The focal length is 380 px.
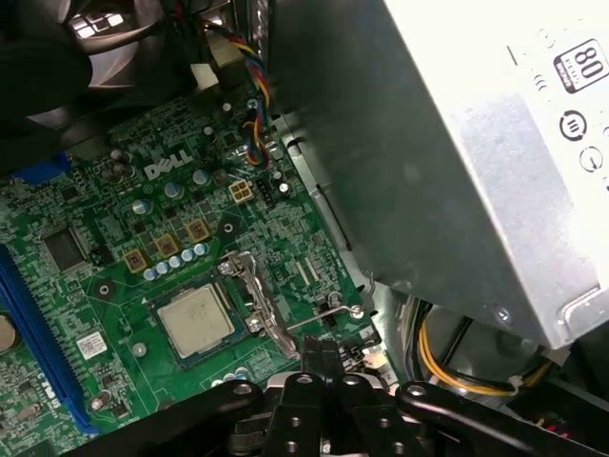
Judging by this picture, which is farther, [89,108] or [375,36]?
[89,108]

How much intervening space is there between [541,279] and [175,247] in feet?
0.561

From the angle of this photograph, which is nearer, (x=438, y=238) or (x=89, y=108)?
(x=438, y=238)

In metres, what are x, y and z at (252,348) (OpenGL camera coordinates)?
(-0.028, -0.064, -0.213)

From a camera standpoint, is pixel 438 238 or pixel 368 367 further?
pixel 368 367

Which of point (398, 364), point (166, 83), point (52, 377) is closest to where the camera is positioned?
point (166, 83)

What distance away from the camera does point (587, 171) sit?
8.0 centimetres

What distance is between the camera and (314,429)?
0.084 meters

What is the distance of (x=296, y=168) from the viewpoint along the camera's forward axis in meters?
0.225

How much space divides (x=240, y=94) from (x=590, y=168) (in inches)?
6.99

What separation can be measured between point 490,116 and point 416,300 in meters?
0.146

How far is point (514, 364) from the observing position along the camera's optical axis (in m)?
0.242

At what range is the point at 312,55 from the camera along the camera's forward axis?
0.131 metres

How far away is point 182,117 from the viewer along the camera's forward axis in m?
0.210

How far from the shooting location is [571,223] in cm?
8.0

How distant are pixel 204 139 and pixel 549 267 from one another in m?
0.181

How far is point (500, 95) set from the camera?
0.256 feet

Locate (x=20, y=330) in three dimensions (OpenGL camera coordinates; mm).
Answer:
(-144, -49, -191)

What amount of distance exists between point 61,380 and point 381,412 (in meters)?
0.178

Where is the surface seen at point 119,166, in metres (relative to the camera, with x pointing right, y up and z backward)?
(-0.096, 0.036, -0.196)

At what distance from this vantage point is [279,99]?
21.7 cm

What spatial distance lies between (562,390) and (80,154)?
0.299 m

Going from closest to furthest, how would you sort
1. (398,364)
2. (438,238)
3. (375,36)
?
(375,36) < (438,238) < (398,364)
